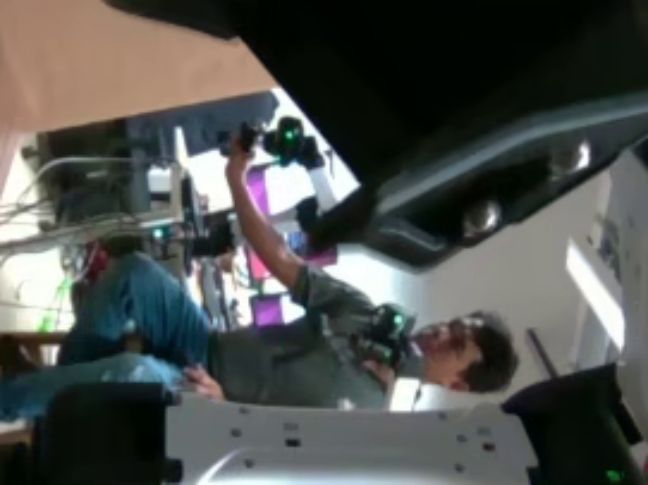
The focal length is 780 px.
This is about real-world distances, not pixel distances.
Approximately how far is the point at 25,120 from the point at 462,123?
0.81 m

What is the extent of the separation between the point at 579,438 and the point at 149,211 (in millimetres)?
2827

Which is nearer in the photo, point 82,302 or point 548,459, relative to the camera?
point 548,459

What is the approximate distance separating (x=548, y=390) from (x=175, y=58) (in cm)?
56.9

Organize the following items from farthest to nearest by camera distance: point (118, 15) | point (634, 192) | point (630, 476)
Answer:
1. point (118, 15)
2. point (630, 476)
3. point (634, 192)

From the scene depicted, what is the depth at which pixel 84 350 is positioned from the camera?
198.0 centimetres

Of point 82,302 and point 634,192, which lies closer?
point 634,192

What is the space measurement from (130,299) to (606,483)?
1756mm

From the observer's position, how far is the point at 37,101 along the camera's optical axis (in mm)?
850

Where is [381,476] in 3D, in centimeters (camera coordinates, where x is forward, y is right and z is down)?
(40.4, 2.8, 12.1)

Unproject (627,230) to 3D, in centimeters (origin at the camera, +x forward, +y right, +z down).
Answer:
(33.2, 11.5, -0.3)

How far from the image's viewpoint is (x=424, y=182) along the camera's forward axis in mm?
132

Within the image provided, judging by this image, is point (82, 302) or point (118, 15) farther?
point (82, 302)

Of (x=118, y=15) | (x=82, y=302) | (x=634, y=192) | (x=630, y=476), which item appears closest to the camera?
(x=634, y=192)

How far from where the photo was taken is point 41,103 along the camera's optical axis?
0.85m

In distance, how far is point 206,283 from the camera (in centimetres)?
258.2

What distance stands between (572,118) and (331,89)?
0.185ft

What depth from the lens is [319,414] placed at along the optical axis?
1.393ft

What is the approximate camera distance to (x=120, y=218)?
10.143ft

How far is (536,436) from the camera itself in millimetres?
433

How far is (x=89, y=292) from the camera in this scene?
83.23 inches

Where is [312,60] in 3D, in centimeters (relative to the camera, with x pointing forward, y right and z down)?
(18.4, -0.4, -4.1)

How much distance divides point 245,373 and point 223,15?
1871 mm
